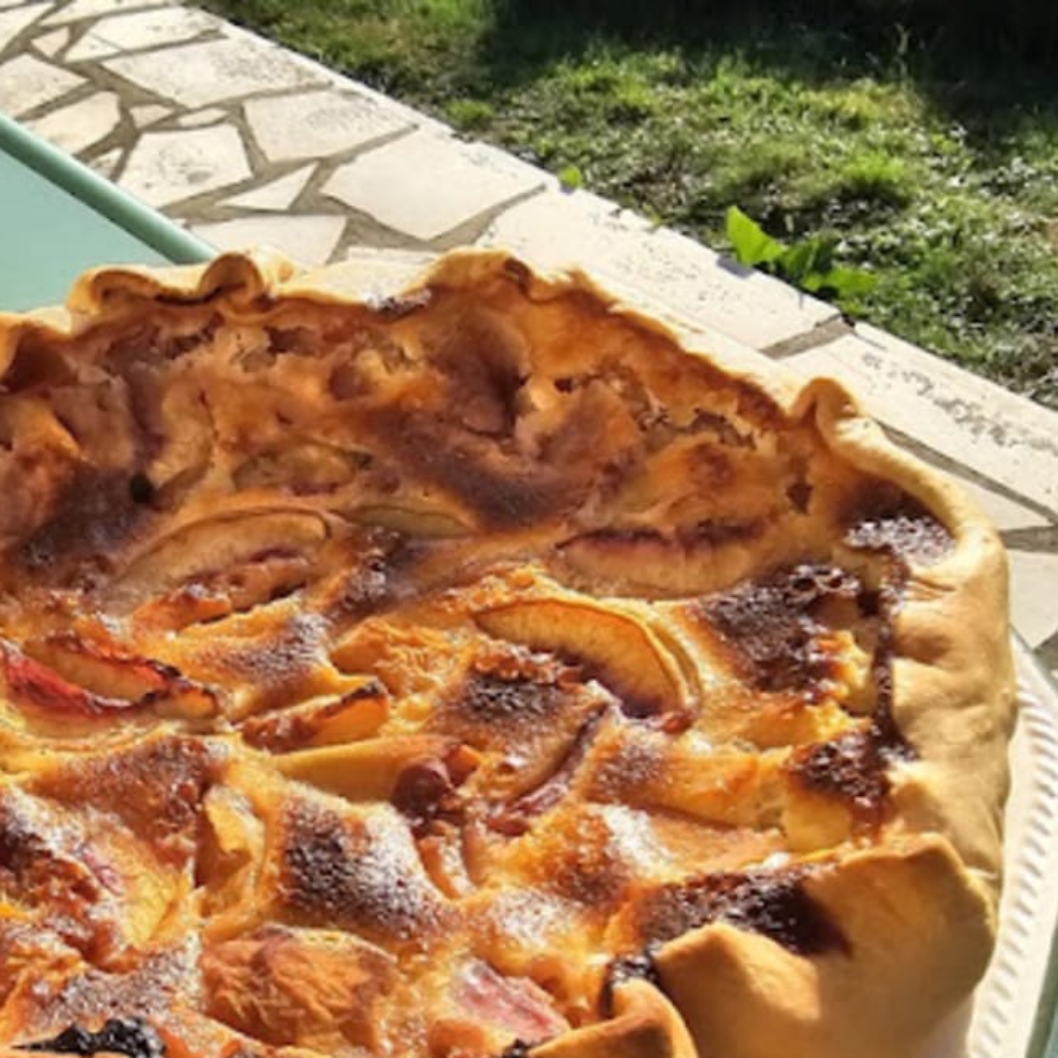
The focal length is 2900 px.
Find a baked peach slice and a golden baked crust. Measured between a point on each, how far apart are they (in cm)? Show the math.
Baked peach slice: pixel (599, 649), depth ≈ 62.1 cm
Golden baked crust: pixel (278, 795), depth ≈ 59.5 cm
Offset across the image ≈ 7.6 cm
Depth offset = 62.1 - 59.5 = 2.6 cm
Straight-line distance = √(offset across the image² + depth offset²) = √(7.6² + 2.6²) = 8.0 cm
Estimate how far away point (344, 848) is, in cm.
57.5
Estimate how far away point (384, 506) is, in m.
0.678
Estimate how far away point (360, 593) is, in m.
0.650
